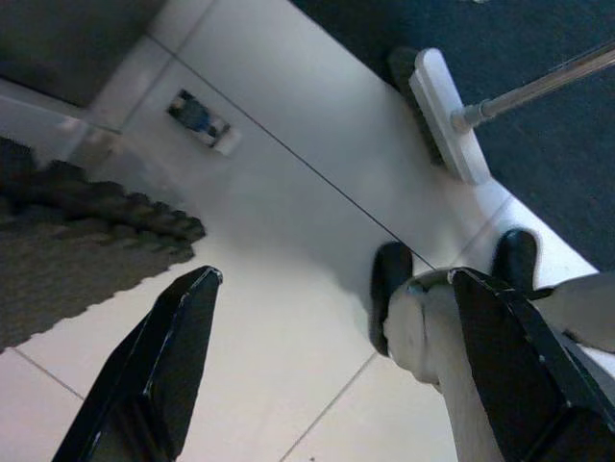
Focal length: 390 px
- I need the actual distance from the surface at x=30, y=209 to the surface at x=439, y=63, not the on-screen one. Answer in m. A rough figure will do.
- About 0.54 m apart.
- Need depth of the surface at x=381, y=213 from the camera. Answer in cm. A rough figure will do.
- Depth: 68 cm.
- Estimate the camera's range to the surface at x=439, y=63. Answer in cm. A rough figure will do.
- Maybe 57 cm.
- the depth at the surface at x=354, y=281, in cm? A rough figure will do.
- 69 cm from the camera.
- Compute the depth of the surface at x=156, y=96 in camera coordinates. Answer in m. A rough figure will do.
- Depth: 0.65 m.
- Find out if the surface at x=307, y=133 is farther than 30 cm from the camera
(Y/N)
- Y
